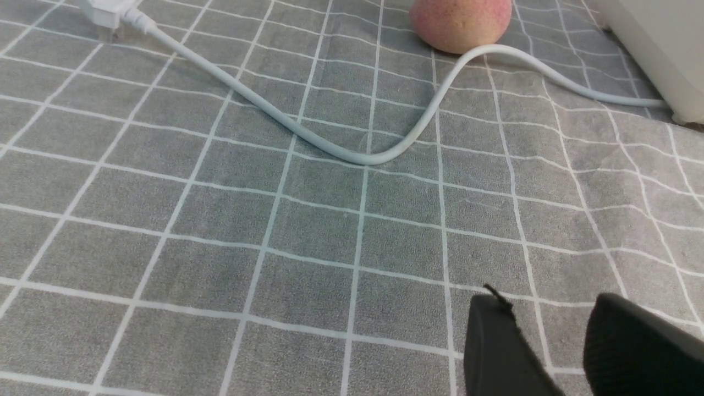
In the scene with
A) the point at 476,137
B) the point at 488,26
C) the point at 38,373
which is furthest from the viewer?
the point at 488,26

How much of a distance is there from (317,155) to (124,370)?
0.16 meters

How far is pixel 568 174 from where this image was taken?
1.119ft

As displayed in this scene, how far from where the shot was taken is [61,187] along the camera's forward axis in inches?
9.71

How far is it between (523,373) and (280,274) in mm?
171

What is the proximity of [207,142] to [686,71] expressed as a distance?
373 mm

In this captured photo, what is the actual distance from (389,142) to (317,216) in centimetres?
8.6

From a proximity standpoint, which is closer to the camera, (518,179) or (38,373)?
(38,373)

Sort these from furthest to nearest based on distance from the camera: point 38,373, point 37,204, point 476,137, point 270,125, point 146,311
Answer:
point 476,137, point 270,125, point 37,204, point 146,311, point 38,373

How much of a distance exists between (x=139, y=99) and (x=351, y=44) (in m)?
0.17

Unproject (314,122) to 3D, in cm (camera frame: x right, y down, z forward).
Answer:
(-2.7, -5.3, 32.4)

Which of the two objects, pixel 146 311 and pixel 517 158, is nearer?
pixel 146 311

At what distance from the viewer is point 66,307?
8.14 inches

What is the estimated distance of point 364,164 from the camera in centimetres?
30.5

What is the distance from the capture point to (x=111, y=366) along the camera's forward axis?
19.5 centimetres

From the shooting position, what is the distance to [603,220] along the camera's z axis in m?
0.31

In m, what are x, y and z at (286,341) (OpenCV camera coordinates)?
(-0.030, 0.060, 0.216)

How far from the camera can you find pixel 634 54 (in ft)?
1.54

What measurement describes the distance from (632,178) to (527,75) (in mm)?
127

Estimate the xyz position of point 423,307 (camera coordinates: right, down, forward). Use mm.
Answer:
(33, 51, 242)

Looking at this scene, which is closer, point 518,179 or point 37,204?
point 37,204

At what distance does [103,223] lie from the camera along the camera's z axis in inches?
9.36

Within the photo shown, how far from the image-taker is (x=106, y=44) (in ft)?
1.09
